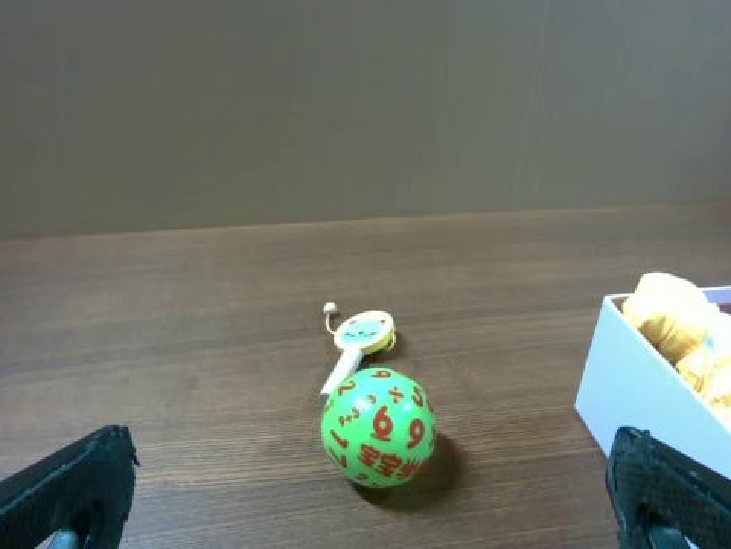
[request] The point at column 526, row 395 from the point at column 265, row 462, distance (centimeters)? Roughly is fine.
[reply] That's roughly 19 cm.
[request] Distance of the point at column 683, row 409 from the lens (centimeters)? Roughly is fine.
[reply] 23 cm.
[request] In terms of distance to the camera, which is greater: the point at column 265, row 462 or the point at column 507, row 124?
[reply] The point at column 507, row 124 is the more distant one.
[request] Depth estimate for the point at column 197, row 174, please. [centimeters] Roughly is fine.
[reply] Somewhere near 59 cm.
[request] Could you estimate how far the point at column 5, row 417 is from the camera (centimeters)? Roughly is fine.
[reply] Roughly 34 cm.
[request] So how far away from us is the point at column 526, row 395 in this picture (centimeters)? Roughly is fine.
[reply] Around 35 cm.
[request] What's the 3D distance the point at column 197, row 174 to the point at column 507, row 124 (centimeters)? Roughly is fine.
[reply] I get 38 cm.
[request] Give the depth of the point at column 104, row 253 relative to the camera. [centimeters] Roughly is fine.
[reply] Approximately 56 cm.
